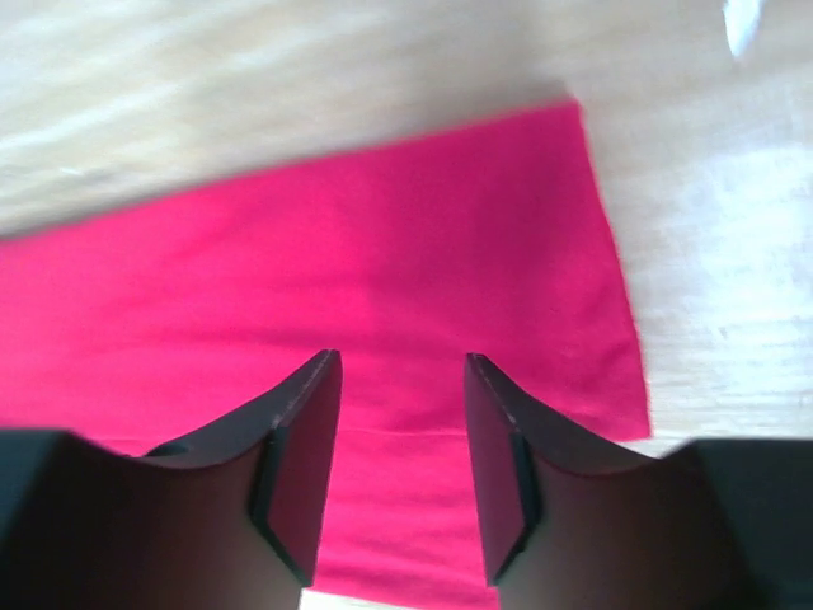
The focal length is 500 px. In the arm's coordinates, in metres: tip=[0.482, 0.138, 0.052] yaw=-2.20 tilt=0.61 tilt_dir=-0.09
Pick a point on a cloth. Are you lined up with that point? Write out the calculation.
Cloth: at (408, 254)
Spot straight below the gripper: (428, 328)
Error right in the picture ≈ -0.007 m
Error up in the picture ≈ 0.026 m
Picture right, in the arm's axes = (cos(yaw), sin(yaw)) = (cos(-2.20), sin(-2.20)) = (-0.589, -0.808)
Picture up, in the arm's axes = (-sin(yaw), cos(yaw)) = (0.808, -0.589)
Move = error right * picture right + error up * picture up = -0.007 * (-0.589, -0.808) + 0.026 * (0.808, -0.589) = (0.025, -0.010) m
New position = tip + move = (0.482, 0.138) + (0.025, -0.010) = (0.507, 0.128) m
Distance to move = sqrt(0.025^2 + (-0.010)^2) = 0.027 m
Lined up (within 0.02 m)? 0.027 >= 0.02, so no
